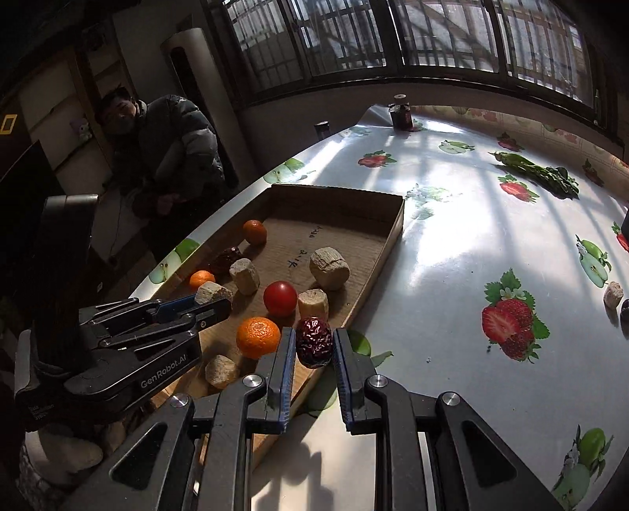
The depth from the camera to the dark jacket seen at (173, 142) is 30.8 inches.
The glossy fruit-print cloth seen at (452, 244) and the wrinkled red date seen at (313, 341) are 7.7 inches apart.
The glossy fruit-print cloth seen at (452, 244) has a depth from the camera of 8.9 inches.
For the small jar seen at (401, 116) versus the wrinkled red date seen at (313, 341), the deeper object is the small jar.
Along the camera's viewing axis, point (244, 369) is 7.3 inches out.
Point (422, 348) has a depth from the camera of 6.5 inches.
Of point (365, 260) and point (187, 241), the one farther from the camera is point (187, 241).
